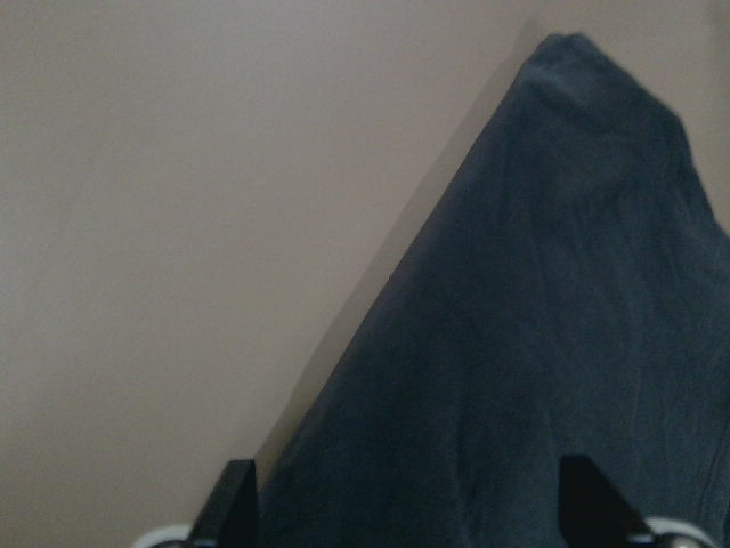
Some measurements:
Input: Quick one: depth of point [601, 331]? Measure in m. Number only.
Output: 0.314
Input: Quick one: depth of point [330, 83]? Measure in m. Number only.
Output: 0.283
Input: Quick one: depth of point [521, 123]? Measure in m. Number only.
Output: 0.322
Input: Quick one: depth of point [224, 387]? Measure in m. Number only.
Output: 0.228
